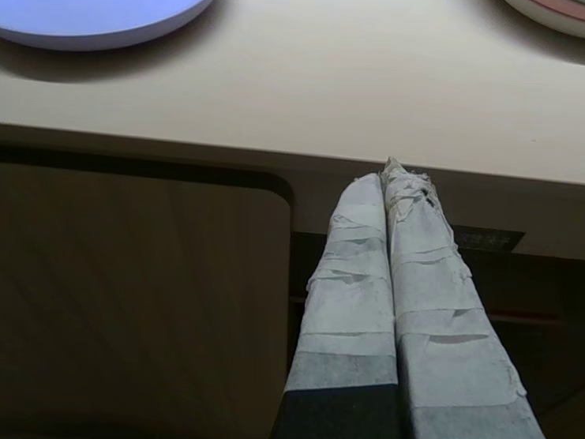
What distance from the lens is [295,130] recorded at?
12.72 inches

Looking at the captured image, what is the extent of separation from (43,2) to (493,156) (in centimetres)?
33.6

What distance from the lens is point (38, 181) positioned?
1.155 feet

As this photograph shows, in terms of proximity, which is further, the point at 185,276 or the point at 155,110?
the point at 185,276

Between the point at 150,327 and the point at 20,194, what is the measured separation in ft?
0.660

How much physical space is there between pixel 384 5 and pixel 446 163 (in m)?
0.167

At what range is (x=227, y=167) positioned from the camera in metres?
0.335

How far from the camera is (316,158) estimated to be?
0.313 metres

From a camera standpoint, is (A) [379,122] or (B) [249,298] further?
(B) [249,298]

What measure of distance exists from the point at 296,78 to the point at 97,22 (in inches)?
5.83

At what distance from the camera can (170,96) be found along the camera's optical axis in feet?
1.114

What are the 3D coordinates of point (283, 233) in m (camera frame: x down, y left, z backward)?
(0.010, 0.005, -0.368)

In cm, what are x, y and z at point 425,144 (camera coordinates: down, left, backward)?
(-4.8, -8.6, -31.8)

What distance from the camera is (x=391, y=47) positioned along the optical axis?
373mm

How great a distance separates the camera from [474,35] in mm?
385

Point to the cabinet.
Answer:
(72, 283)

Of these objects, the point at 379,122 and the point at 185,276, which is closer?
the point at 379,122

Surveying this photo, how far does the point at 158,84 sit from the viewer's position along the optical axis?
347mm
